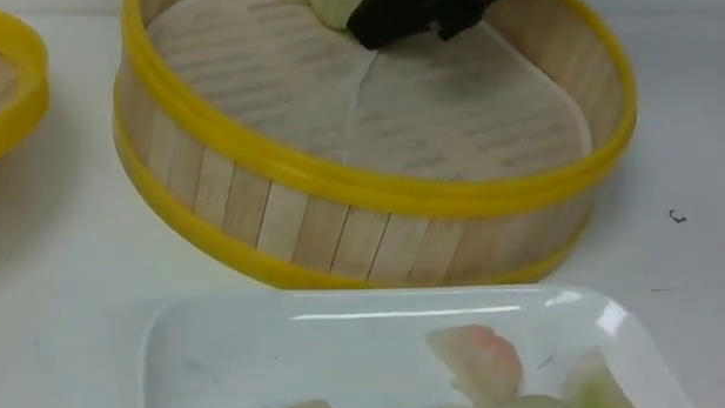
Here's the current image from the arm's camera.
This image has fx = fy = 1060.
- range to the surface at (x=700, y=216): 63cm.
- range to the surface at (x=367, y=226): 47cm.
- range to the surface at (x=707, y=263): 60cm.
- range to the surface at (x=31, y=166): 52cm.
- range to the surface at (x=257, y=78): 58cm.
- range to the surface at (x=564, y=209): 52cm.
